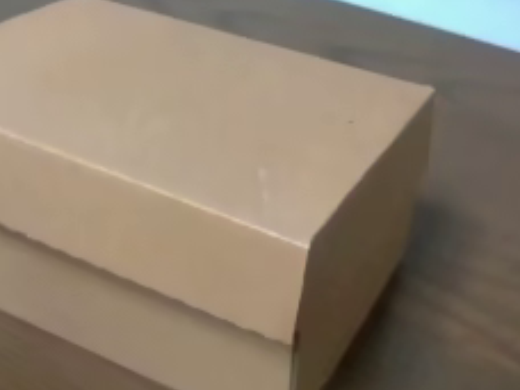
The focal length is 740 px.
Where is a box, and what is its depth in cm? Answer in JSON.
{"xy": [160, 169], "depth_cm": 25.2}
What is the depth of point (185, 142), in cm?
26.9
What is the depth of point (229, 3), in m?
0.66
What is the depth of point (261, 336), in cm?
26.2
